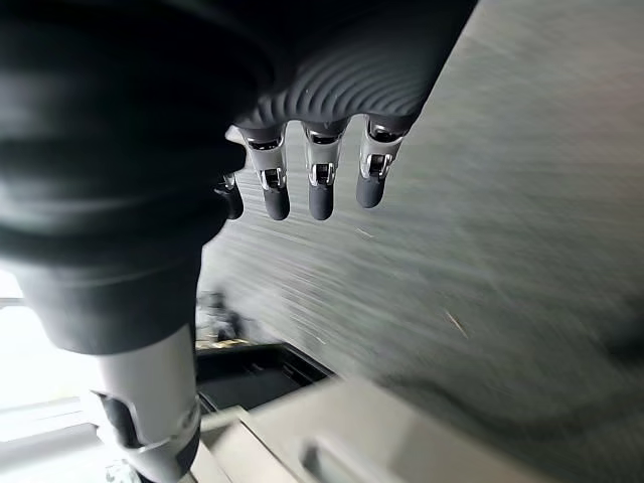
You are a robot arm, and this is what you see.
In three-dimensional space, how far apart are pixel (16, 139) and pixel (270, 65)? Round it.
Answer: 5 centimeters
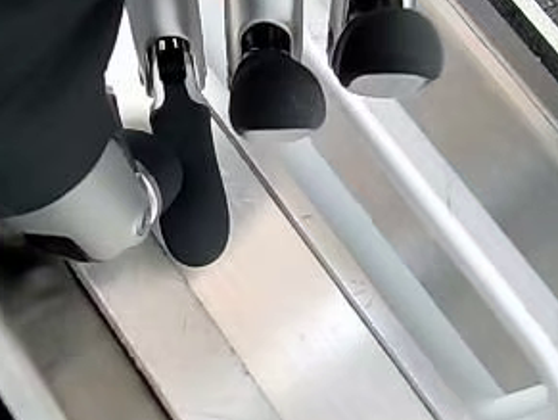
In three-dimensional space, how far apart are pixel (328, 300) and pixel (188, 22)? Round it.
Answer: 7 centimeters
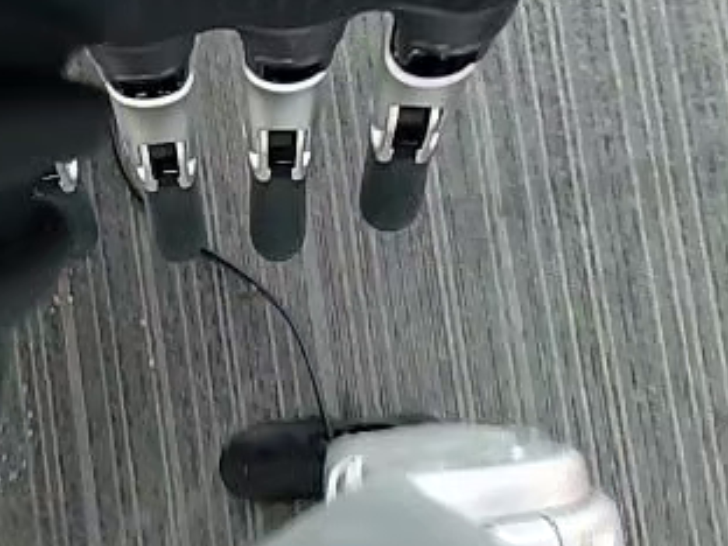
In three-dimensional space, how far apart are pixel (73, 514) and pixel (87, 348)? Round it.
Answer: 15 centimeters
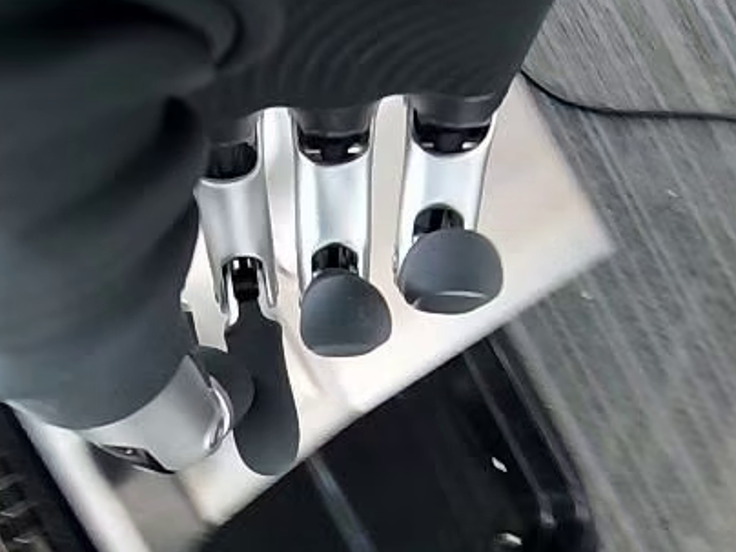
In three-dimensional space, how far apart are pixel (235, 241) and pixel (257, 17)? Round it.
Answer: 8 centimeters
